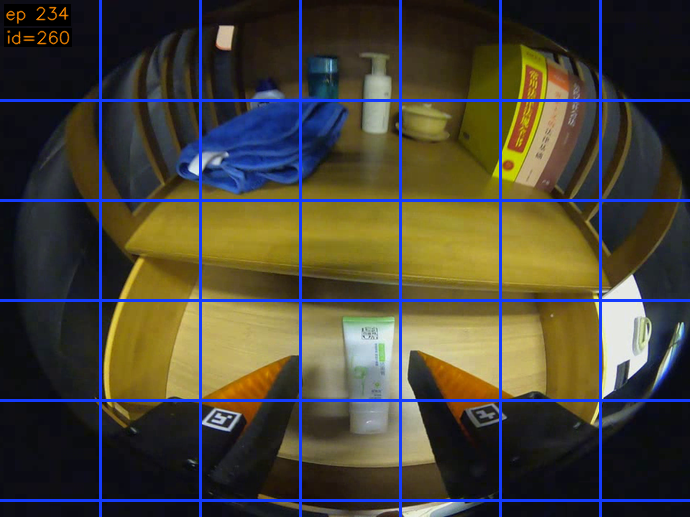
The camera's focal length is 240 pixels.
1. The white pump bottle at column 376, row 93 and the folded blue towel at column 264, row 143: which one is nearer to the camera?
The folded blue towel
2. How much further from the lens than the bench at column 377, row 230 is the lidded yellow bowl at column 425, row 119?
0.126 m
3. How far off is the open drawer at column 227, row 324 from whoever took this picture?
0.237 m
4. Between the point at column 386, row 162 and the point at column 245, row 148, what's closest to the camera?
The point at column 245, row 148
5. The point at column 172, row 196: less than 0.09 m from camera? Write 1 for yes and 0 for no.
0
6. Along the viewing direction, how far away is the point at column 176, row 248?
0.162 m
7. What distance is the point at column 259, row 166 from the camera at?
0.194 m
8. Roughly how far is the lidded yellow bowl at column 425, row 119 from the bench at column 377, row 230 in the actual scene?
0.278 m
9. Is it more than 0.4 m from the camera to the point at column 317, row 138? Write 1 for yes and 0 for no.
0
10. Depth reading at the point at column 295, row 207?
0.185 m
